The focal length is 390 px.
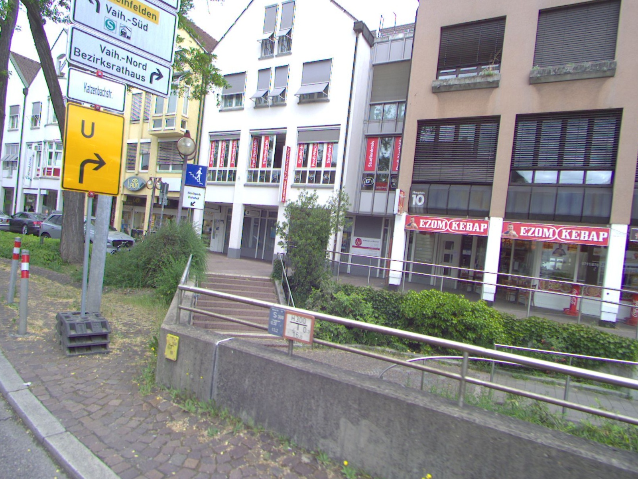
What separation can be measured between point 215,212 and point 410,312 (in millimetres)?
17796

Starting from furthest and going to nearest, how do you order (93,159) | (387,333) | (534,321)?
(387,333)
(534,321)
(93,159)

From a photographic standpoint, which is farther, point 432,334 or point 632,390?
point 432,334

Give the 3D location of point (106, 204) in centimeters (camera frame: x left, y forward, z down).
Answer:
(328, 592, -52)

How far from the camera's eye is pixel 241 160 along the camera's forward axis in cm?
2225

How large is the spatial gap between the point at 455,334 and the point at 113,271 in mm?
9076

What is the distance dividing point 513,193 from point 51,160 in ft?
110

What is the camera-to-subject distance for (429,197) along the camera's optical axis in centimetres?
1484

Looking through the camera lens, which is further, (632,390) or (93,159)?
(632,390)

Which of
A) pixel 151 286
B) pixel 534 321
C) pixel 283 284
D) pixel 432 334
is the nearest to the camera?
pixel 151 286

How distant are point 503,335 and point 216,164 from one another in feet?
63.9

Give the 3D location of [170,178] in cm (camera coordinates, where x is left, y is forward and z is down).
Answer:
(954, 2485, -373)

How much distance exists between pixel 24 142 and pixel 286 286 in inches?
1270

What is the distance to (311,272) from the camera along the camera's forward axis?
14532mm

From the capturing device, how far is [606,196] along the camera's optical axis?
490 inches

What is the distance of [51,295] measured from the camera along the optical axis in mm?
6730

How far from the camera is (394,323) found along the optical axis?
1261 centimetres

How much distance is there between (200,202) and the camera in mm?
13593

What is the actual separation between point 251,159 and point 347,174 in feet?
20.5

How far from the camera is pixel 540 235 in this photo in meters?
13.1

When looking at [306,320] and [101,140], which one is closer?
[101,140]

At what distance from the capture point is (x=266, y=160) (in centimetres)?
2175

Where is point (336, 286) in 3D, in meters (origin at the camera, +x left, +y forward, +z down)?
(-0.59, 13.59, 1.56)
